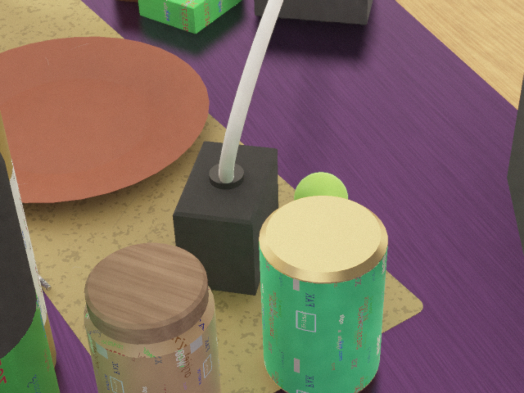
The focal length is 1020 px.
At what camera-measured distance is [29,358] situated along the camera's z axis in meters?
0.476

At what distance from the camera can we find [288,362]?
61.0 centimetres

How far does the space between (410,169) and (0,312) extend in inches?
17.06

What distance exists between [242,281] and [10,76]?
0.342 m

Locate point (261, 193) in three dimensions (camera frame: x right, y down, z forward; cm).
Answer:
(0.0, -0.2, 68.0)

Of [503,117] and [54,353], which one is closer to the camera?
[54,353]

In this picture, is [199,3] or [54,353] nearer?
[54,353]

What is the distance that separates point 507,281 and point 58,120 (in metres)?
0.395

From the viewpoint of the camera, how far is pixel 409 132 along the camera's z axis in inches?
33.17

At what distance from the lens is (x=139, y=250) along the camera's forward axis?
21.80 inches

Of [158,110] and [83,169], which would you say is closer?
[83,169]

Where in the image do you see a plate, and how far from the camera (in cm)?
(96, 115), 86.6 cm

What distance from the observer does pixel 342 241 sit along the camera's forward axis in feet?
1.893

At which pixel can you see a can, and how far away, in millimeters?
[322, 295], 564 millimeters

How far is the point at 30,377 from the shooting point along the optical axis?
0.482 metres

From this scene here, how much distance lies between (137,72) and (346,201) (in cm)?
36.0

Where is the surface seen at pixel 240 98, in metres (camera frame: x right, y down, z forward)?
(-0.014, -0.061, 0.639)

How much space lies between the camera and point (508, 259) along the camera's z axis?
0.722 metres

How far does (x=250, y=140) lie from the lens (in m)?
0.840
